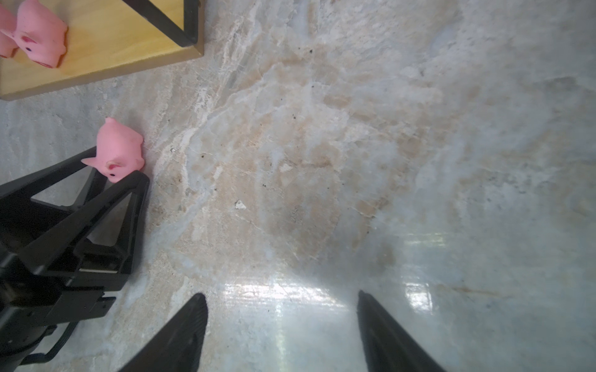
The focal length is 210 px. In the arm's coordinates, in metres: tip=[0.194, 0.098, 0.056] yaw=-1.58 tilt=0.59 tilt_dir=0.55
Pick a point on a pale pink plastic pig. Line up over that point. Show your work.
Pale pink plastic pig: at (119, 159)
Going straight down, the gripper lands at: (304, 269)
Offset right in the picture ≈ -0.142 m
Offset up in the picture ≈ 0.072 m
Picture right, in the arm's axes = (cos(yaw), sin(yaw)) = (cos(-1.58), sin(-1.58)) = (-0.009, -1.000)
Picture up, in the arm's axes = (-sin(yaw), cos(yaw)) = (1.000, -0.009)
Move = offset right · picture right + offset up · picture up = -0.142 · (-0.009, -1.000) + 0.072 · (1.000, -0.009) = (0.073, 0.141) m
Target = tip + move = (0.194, 0.098) + (0.073, 0.141) = (0.267, 0.239) m
Distance to move = √(0.073² + 0.141²) = 0.159 m
Already lined up (within 0.02 m)? 0.159 ≥ 0.02, so no
